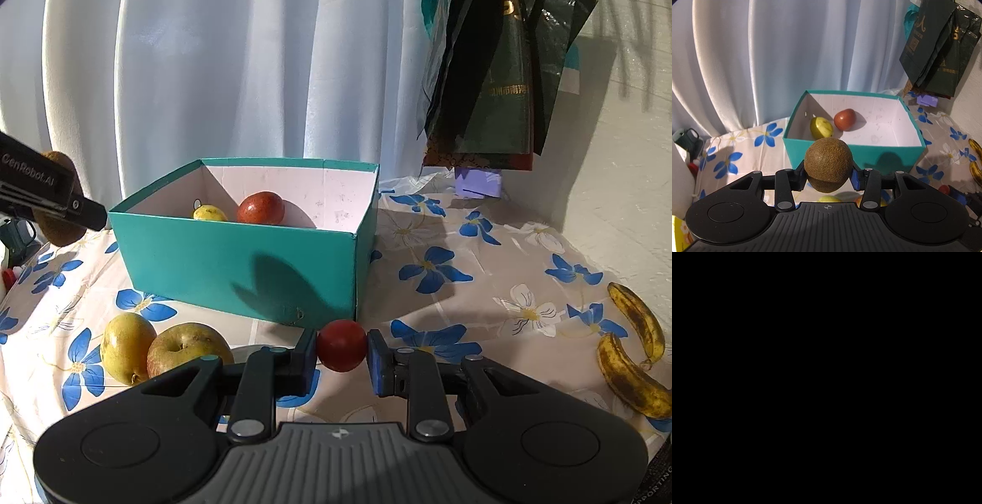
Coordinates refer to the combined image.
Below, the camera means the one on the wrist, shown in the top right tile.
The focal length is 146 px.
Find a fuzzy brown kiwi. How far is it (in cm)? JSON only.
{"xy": [828, 164], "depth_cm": 10.7}
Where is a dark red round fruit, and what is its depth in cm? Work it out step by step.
Pixel: (844, 119)
Opposite edges: (835, 125), (856, 115)
Apparent size = sqrt((856 - 835)^2 + (125 - 115)^2) = 23 px
Physical size: about 6.6 cm
Distance from the camera = focal length * physical size / apparent size = 146 * 6.6 / 23 = 41.9 cm
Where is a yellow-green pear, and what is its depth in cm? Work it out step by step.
Pixel: (821, 126)
Opposite edges: (810, 129), (831, 124)
Apparent size = sqrt((831 - 810)^2 + (129 - 124)^2) = 22 px
Physical size: about 5.9 cm
Distance from the camera = focal length * physical size / apparent size = 146 * 5.9 / 22 = 39.2 cm
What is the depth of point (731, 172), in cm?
31.1
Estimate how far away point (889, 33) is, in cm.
41.7
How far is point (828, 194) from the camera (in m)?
0.282
